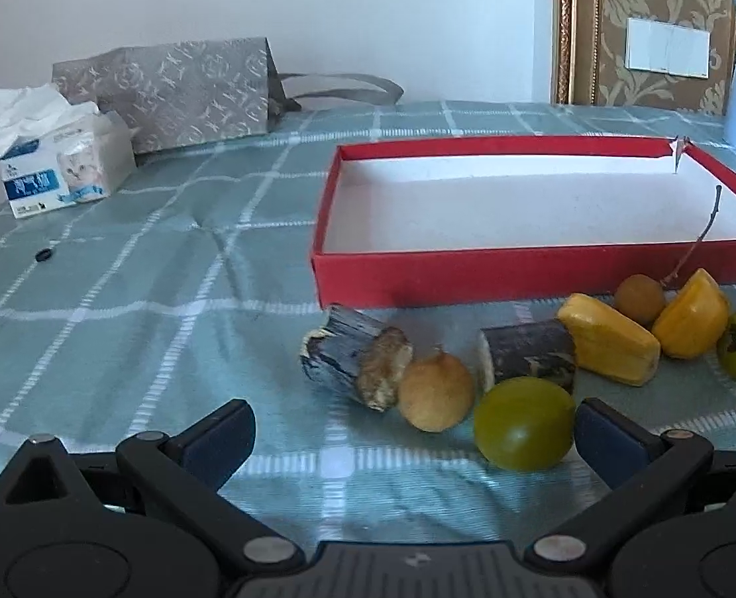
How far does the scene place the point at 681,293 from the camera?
19.7cm

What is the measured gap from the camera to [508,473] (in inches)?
6.48

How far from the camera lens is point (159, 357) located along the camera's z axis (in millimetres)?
236

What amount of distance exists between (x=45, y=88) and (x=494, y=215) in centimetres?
44.6

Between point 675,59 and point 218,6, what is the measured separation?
793 mm

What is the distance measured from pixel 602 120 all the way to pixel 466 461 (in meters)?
0.56

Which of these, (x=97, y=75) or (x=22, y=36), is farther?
(x=22, y=36)

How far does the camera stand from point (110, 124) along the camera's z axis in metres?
0.45

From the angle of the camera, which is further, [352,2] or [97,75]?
[352,2]

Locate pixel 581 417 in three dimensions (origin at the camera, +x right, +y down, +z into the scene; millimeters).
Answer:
(58, 33, 125)

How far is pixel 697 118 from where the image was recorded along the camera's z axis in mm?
593

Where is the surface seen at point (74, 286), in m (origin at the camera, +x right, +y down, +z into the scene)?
(-0.207, -0.007, 0.305)

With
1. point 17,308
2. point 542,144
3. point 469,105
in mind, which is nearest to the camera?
point 17,308

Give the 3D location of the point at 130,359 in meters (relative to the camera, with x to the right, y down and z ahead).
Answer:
(-0.124, 0.032, 0.236)

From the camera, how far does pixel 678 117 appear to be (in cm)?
58.7

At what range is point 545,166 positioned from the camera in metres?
0.39

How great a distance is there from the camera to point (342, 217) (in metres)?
0.35

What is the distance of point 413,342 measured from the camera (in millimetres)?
235

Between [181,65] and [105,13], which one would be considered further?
[105,13]

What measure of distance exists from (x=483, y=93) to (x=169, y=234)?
2.110ft

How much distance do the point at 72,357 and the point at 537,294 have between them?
0.840 feet

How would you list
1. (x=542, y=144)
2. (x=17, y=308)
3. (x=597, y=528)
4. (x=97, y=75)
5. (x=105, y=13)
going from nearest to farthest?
1. (x=597, y=528)
2. (x=17, y=308)
3. (x=542, y=144)
4. (x=97, y=75)
5. (x=105, y=13)

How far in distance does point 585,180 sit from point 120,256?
14.67 inches
